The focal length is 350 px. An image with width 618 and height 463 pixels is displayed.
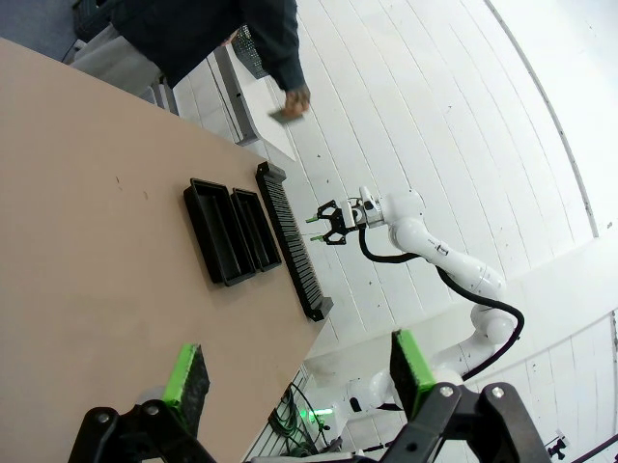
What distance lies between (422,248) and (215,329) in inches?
24.94

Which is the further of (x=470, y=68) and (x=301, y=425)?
(x=470, y=68)

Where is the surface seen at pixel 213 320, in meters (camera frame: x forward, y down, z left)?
(0.518, 0.132, 0.145)

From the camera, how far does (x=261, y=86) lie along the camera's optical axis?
1609 millimetres

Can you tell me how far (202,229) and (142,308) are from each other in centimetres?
21.0

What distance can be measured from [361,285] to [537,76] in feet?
6.071

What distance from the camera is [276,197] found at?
1.035m

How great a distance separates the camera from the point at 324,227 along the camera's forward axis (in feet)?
7.094

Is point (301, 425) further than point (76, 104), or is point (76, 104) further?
point (301, 425)

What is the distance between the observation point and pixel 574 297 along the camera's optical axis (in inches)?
67.92

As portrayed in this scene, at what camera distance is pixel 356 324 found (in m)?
2.127

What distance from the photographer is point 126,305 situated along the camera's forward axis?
1.158 ft

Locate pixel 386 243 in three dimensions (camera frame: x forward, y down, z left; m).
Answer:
(2.080, 0.046, -0.480)

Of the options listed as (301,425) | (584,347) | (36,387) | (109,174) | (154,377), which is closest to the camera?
(36,387)

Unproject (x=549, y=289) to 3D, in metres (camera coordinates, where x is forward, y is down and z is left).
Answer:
(1.781, 0.335, -1.502)

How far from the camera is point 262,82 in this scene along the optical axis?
1684 mm

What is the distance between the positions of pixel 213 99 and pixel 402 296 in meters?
1.951

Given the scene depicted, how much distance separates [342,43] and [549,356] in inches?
98.87

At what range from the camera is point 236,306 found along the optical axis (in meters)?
0.603

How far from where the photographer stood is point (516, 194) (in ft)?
6.238

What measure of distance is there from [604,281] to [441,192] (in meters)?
1.299

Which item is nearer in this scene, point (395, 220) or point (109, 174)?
point (109, 174)

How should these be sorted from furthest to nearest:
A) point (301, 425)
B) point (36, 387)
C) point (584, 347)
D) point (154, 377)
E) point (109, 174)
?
point (584, 347) → point (301, 425) → point (109, 174) → point (154, 377) → point (36, 387)
